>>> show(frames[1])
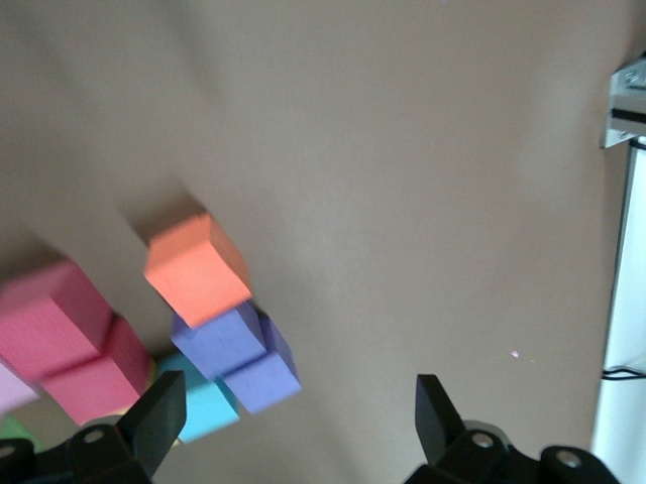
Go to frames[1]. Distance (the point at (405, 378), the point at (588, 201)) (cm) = 32
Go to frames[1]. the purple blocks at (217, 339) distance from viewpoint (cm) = 34
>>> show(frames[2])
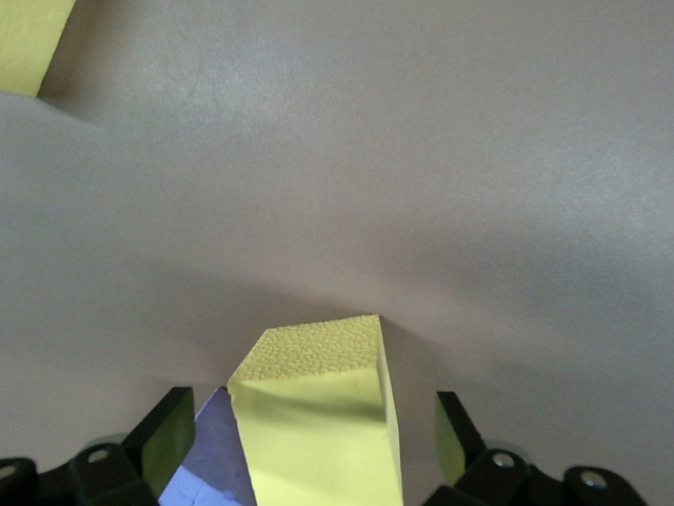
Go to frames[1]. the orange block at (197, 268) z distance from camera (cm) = 30
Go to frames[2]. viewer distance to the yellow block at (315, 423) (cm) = 15
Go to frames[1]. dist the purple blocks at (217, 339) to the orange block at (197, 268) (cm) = 8
